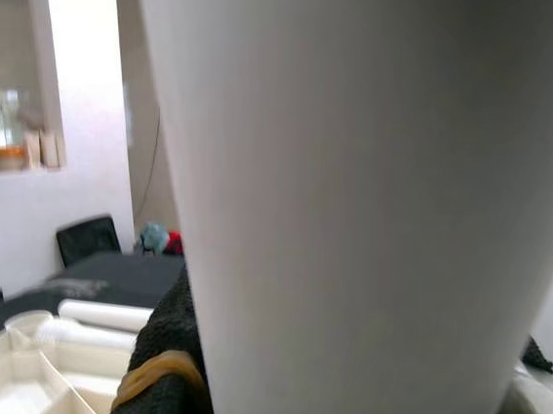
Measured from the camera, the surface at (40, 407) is 0.412 metres away.
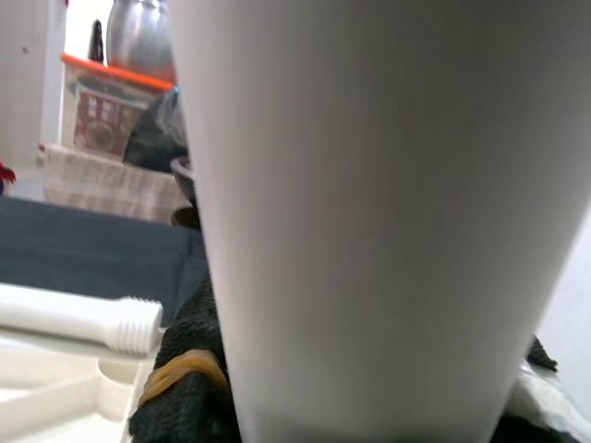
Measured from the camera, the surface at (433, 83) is 0.041 metres away.
